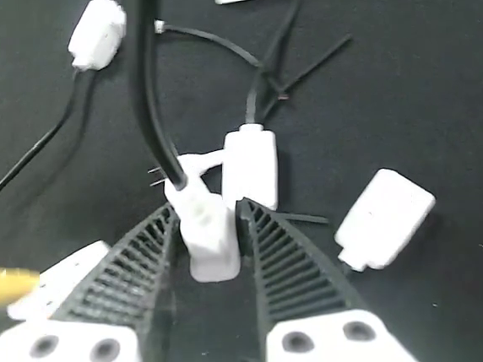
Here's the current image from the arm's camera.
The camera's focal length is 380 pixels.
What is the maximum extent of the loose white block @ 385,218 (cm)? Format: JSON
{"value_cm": 5.7}

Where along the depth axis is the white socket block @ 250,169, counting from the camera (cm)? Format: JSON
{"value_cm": 22.9}

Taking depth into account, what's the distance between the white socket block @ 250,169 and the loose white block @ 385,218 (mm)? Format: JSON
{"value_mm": 79}

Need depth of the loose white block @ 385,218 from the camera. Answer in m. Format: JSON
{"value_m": 0.205}

